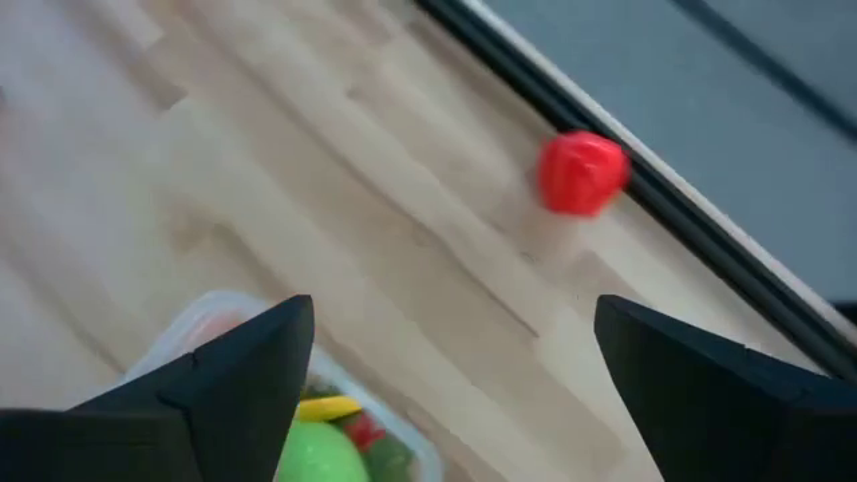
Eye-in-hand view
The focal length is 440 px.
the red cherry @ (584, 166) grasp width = 0.058 m.
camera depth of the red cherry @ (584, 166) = 0.287 m.
